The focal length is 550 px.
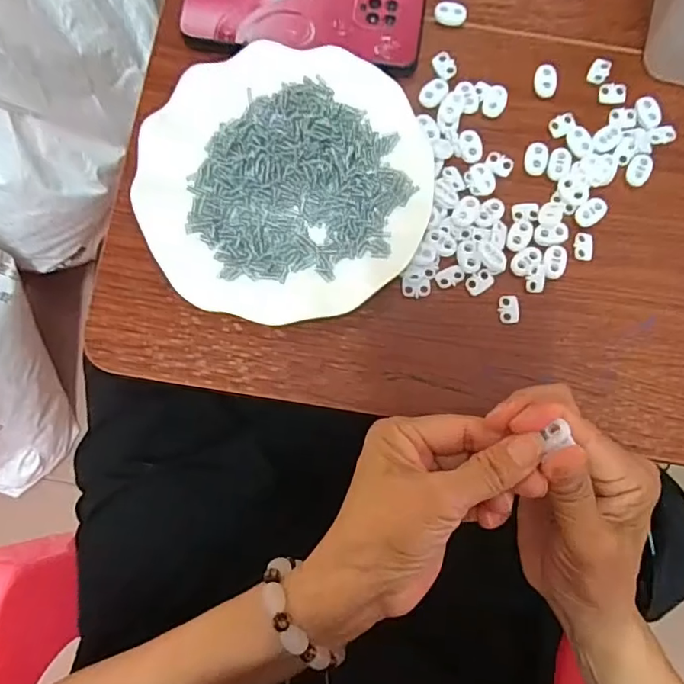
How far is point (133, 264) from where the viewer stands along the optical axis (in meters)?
0.385

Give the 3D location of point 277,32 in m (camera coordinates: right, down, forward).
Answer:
(-0.042, -0.209, 0.409)

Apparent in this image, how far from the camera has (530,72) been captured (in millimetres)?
402

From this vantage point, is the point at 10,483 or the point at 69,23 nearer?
the point at 69,23

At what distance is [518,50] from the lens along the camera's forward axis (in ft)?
1.343

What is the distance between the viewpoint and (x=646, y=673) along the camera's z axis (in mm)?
259

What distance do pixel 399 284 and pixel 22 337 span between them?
601 millimetres

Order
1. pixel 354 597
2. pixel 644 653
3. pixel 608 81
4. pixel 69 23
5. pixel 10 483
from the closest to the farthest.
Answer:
1. pixel 354 597
2. pixel 644 653
3. pixel 608 81
4. pixel 69 23
5. pixel 10 483

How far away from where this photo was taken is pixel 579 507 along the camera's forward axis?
24.1 cm

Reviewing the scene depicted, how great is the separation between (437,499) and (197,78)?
31.4cm

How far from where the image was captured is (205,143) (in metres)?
0.388

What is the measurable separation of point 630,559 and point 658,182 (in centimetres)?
26.6

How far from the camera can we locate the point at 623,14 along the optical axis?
0.417 meters

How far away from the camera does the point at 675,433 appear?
0.336 metres

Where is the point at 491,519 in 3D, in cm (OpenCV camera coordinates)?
(7.3, 8.7, 25.4)

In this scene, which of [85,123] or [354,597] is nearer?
[354,597]

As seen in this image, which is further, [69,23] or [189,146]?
[69,23]

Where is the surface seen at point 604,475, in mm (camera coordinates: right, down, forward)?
(127, 65, 250)

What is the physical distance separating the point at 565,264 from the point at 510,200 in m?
0.058

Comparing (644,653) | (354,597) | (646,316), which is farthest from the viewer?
(646,316)

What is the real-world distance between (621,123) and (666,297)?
12.6cm

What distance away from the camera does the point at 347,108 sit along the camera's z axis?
1.261 ft

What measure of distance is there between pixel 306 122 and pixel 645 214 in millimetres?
238
